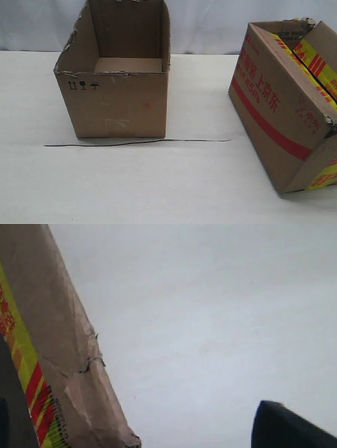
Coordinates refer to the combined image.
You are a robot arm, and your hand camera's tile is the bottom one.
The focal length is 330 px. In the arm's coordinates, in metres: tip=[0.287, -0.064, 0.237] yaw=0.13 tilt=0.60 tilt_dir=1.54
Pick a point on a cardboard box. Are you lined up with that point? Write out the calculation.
Cardboard box: pixel (64, 332)
Where the gripper would land if lowered straight down: (113, 434)
Error right in the picture ≈ -0.030 m
Error up in the picture ≈ 0.058 m
Picture right, in the arm's axes = (cos(yaw), sin(yaw)) = (cos(0.13), sin(0.13)) = (0.992, 0.130)
Picture up, in the arm's axes = (-sin(yaw), cos(yaw)) = (-0.130, 0.992)
Move = error right · picture right + error up · picture up = -0.030 · (0.992, 0.130) + 0.058 · (-0.130, 0.992) = (-0.037, 0.054) m
Goal = tip + move = (0.287, -0.064) + (-0.037, 0.054) = (0.250, -0.010) m
Distance to move = √((-0.037)² + 0.054²) = 0.065 m
Lined up (within 0.02 m)? 0.065 ≥ 0.02, so no
